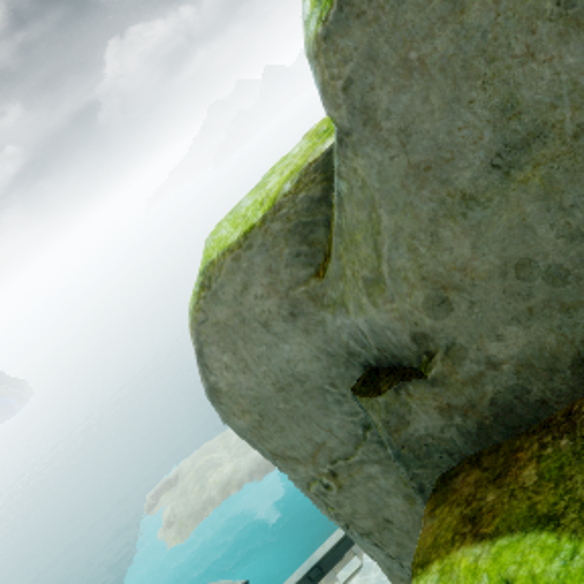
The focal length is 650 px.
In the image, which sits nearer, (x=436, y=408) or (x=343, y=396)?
(x=436, y=408)

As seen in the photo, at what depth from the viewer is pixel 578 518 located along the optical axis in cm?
238

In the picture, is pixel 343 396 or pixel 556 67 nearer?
pixel 556 67

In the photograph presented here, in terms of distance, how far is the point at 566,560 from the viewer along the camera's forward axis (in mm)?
2276

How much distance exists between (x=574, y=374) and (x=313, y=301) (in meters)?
1.48

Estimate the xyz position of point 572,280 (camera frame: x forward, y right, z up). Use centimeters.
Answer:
(262, 113, 6)

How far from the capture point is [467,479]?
9.95 feet

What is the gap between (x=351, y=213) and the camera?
122 inches

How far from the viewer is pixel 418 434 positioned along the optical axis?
332 cm

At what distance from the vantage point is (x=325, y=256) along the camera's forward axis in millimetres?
3619

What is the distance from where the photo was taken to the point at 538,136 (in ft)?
8.09

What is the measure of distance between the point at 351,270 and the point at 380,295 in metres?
0.22

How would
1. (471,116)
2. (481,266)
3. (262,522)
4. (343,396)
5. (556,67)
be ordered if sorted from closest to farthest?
(556,67), (471,116), (481,266), (343,396), (262,522)

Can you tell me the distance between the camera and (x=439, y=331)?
9.87 ft

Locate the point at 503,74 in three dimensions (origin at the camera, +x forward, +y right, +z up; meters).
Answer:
(2.40, 0.81, 0.84)

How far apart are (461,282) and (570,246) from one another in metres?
0.48

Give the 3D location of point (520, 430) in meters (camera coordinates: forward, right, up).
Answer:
(3.02, 1.04, -0.61)

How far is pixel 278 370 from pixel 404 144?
75.0 inches

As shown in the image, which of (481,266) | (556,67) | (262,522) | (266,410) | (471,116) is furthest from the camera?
(262,522)

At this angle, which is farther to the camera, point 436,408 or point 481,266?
point 436,408

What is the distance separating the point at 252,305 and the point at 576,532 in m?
2.21

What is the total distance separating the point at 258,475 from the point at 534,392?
2712 inches

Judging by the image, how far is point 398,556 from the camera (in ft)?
15.3
